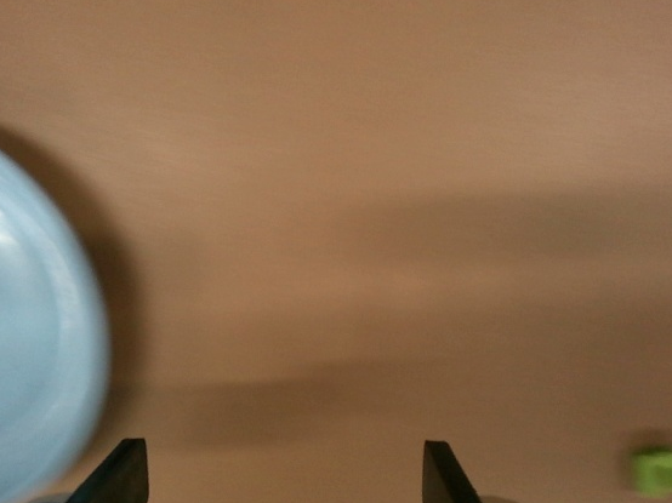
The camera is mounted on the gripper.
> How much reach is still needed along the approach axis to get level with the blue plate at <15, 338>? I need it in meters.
0.070m
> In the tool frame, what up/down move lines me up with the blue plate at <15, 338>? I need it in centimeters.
Up by 3.2cm
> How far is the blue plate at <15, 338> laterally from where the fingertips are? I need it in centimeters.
Left by 13.8cm
